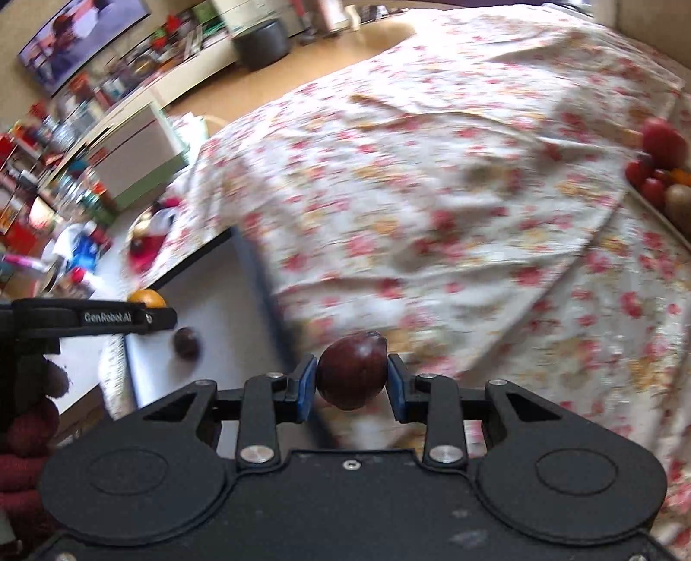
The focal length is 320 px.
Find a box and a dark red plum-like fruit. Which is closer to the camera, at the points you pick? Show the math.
Box: at (207, 284), depth ≈ 36.5 cm
Dark red plum-like fruit: at (352, 375), depth ≈ 12.0 cm
Comparison: 12.0 < 36.5
Answer: dark red plum-like fruit
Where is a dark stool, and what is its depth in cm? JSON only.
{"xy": [261, 43], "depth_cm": 166.2}
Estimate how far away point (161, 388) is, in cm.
33.4
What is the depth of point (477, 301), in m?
0.263
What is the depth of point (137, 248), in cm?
60.9
